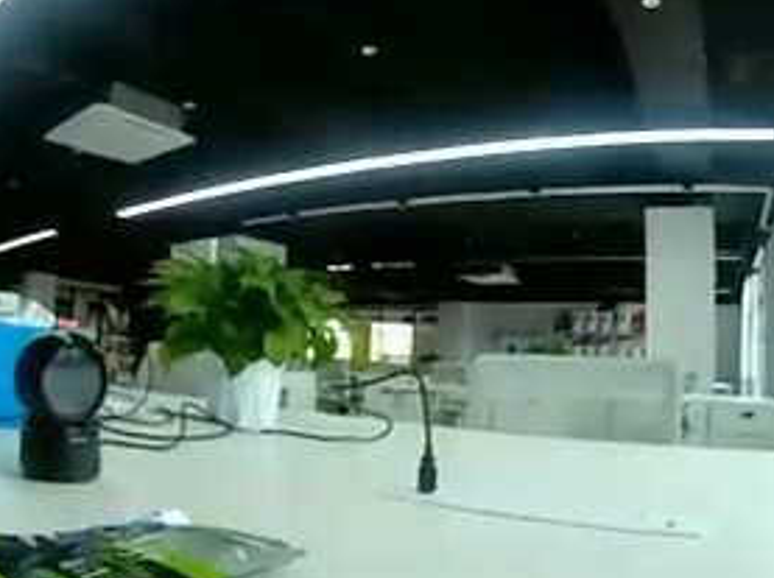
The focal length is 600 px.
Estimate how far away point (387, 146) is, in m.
4.35
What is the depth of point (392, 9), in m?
2.76
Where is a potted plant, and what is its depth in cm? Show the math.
Position in the image: (244, 305)
Edge pixels: (158, 306), (310, 362)
Size in the image = √((310 − 158)² + (362 − 306)²) = 162 px
Real size ≈ 27.4 cm
Distance from the camera = focal length × real size ÷ size in the image = 600 × 27.4 ÷ 162 = 101.5 cm
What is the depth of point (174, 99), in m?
3.61
